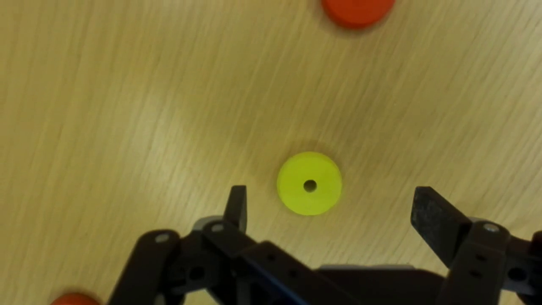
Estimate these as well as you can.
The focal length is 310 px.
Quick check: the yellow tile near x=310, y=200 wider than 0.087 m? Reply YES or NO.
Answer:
NO
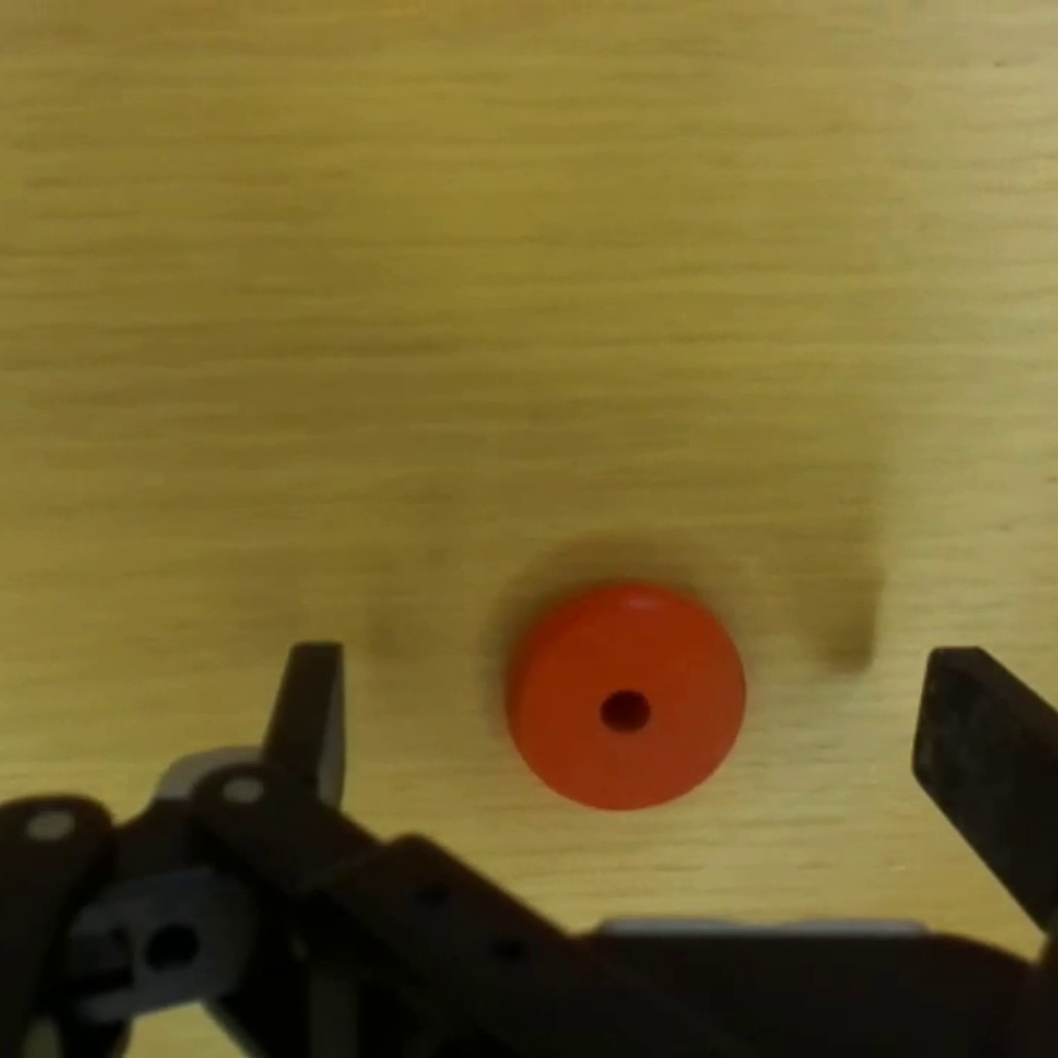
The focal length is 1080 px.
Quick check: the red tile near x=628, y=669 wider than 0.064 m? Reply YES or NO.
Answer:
NO
